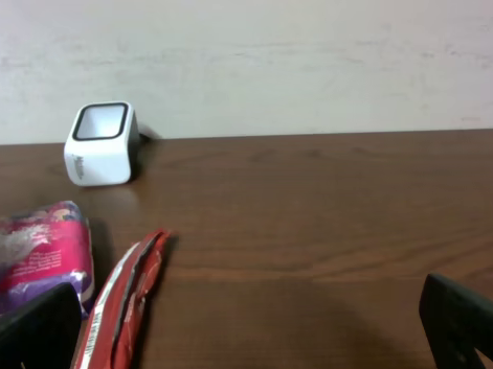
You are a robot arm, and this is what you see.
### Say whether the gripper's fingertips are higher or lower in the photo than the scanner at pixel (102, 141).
Lower.

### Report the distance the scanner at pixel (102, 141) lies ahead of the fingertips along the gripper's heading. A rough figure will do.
About 0.37 m.

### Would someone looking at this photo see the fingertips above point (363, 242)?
No.

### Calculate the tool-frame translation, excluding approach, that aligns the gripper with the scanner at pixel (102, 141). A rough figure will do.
Left 0.19 m; down 0.06 m.

